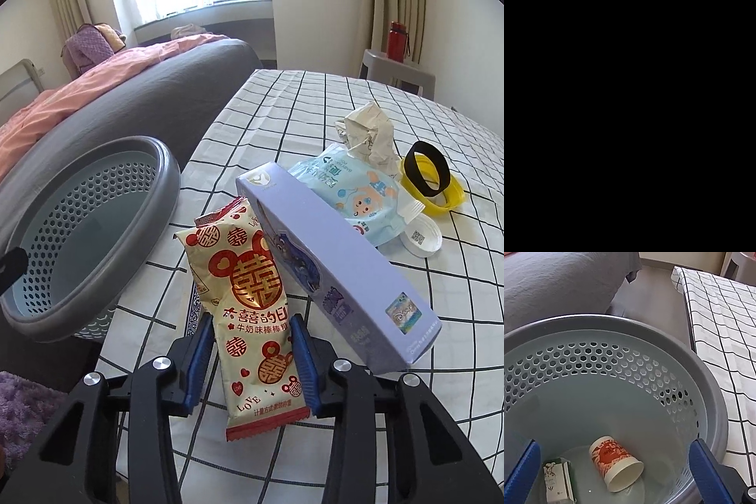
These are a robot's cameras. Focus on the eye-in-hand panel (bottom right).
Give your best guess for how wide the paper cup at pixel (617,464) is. 59 millimeters
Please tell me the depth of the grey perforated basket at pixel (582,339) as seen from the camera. 310 millimeters
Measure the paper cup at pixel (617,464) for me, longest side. 97 millimeters
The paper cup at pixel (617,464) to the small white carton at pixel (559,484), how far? 105 millimeters
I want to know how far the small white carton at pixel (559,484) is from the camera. 371 millimeters
